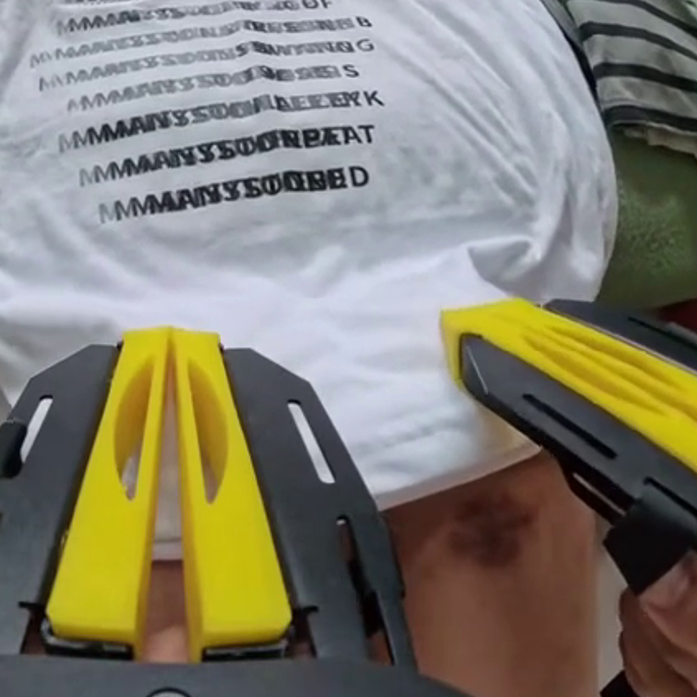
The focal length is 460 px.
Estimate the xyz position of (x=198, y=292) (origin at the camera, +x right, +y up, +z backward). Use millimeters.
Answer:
(-86, 34, -261)

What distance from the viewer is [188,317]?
0.253m

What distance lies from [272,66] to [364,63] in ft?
0.231

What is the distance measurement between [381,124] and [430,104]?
5.0cm

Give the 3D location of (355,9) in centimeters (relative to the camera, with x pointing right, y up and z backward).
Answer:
(2.7, 27.9, -33.8)

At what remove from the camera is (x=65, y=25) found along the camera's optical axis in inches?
10.19

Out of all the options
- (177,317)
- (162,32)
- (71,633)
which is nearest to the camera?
(71,633)

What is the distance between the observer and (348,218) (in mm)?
292

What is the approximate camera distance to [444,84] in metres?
0.333

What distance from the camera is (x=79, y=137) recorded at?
0.250 metres

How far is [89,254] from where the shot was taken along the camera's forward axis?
24.4 cm

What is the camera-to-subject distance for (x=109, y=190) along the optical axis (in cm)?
25.1

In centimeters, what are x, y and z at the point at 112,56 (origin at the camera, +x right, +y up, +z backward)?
(-15.2, 21.6, -26.7)

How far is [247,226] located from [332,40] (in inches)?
7.03

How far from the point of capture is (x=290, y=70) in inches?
11.78

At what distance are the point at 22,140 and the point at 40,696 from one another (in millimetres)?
325

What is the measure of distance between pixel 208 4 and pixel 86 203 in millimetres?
203

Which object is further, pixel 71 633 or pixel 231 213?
pixel 231 213

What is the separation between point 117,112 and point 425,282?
9.08 inches

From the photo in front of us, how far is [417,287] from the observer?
0.300 meters

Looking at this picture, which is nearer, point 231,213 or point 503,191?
point 231,213

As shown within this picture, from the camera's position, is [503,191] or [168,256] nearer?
[168,256]

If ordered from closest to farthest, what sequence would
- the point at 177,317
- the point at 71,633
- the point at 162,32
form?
1. the point at 71,633
2. the point at 177,317
3. the point at 162,32
